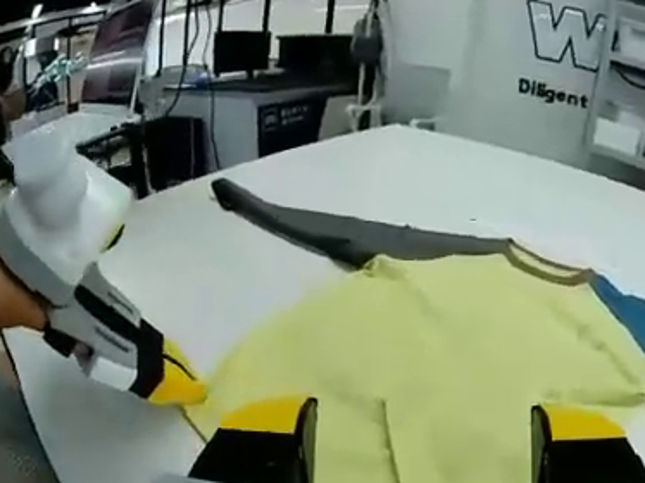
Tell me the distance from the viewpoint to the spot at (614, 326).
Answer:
I'd say 278 millimetres.
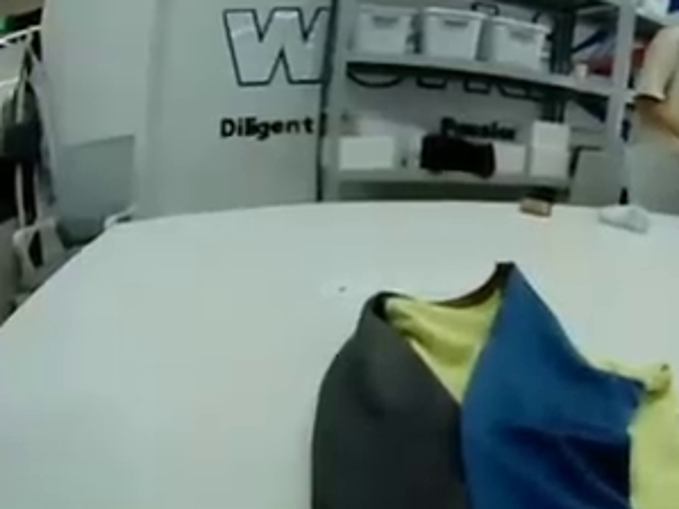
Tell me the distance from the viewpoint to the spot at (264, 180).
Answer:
I'd say 2697 millimetres.
